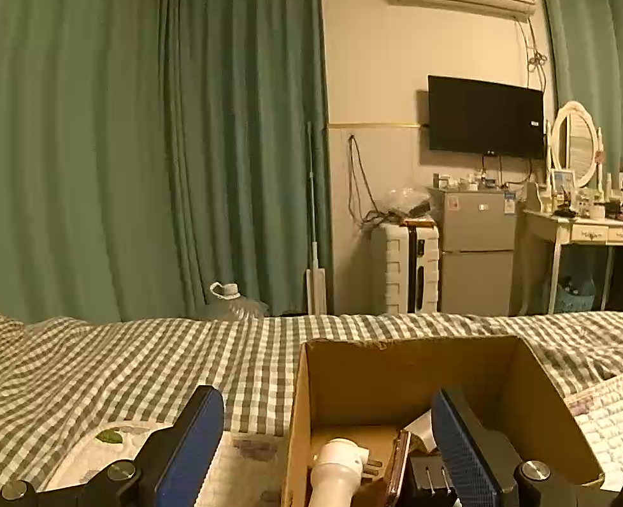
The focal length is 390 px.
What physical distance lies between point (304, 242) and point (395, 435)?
192.1 centimetres

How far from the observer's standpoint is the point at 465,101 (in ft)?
6.401

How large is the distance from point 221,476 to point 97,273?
1309 millimetres

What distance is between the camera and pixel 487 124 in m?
1.971

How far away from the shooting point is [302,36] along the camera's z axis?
2.030 metres

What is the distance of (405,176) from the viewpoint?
2.118 m

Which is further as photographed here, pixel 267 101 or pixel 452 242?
pixel 267 101

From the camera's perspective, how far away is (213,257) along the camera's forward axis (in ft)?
7.536

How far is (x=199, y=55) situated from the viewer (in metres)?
2.052

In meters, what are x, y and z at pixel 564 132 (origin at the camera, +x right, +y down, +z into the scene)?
(1.496, -0.762, 1.917)

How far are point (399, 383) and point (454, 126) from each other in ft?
6.451

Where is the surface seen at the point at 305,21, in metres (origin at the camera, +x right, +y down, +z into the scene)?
(-0.045, -1.357, 2.003)

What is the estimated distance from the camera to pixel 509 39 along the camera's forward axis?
6.314ft

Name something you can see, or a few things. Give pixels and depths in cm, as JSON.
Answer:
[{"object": "grey checked sheet", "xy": [22, 367], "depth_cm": 44.1}, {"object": "open cardboard box", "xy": [557, 398], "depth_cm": 25.5}, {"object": "white cylinder", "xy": [334, 484], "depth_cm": 27.2}]

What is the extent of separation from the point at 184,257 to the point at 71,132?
114.9cm

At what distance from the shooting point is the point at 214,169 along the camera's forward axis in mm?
2191

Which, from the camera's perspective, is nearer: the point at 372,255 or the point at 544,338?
the point at 544,338

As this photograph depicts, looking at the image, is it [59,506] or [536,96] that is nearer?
[59,506]
